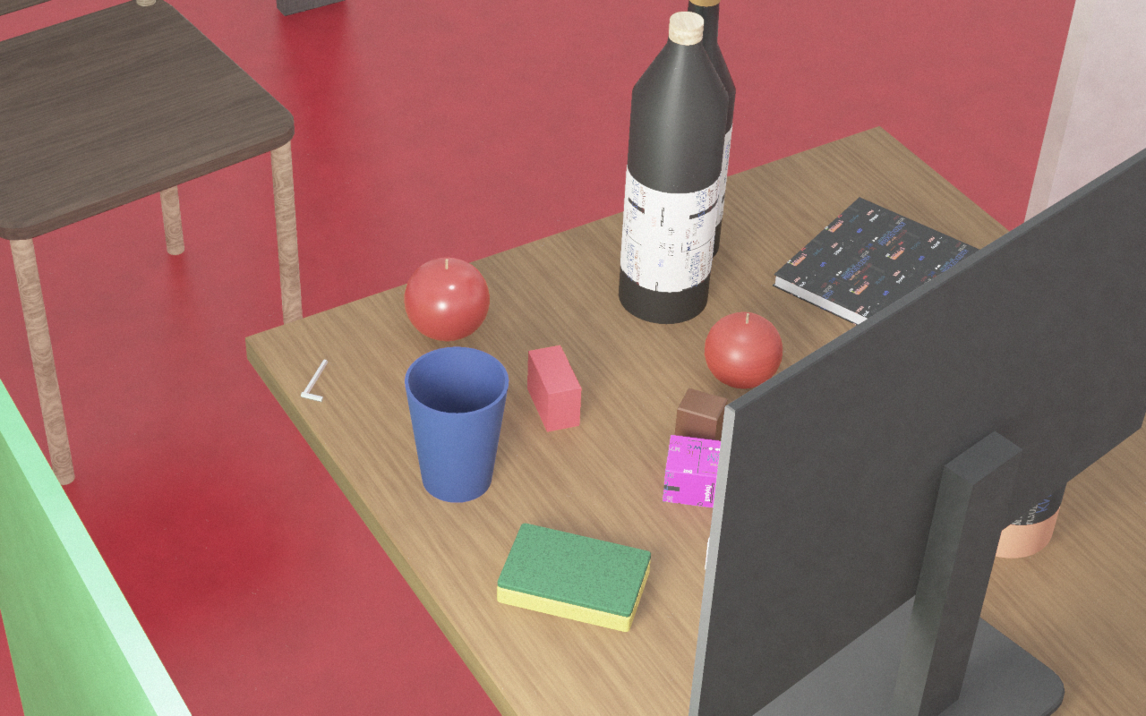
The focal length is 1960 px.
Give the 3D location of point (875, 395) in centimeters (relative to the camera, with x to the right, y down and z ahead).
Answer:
(18.8, 2.3, 122.5)

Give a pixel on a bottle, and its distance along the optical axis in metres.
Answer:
(672, 179), 1.784 metres

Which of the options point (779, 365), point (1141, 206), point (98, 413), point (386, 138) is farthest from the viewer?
point (386, 138)

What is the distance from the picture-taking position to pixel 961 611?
57.02 inches

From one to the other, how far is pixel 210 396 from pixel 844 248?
4.124 ft

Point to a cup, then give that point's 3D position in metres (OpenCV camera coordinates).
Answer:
(462, 437), at (-0.092, 0.066, 1.638)

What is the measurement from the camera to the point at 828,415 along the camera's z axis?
3.924 ft

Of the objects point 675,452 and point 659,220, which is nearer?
point 675,452

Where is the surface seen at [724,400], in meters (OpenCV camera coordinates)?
(0.135, 0.038, 1.742)

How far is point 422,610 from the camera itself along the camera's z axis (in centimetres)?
261.5

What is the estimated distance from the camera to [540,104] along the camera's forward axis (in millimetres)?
3545

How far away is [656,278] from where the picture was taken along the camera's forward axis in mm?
1861

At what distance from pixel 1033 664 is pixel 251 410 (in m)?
1.58

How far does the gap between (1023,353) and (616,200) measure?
2.01 metres

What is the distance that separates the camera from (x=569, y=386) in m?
1.75

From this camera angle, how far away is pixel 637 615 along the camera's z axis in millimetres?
1611

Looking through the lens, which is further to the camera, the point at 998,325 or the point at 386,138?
the point at 386,138

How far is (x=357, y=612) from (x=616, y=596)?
107.5 centimetres

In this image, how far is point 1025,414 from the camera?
1.41 metres
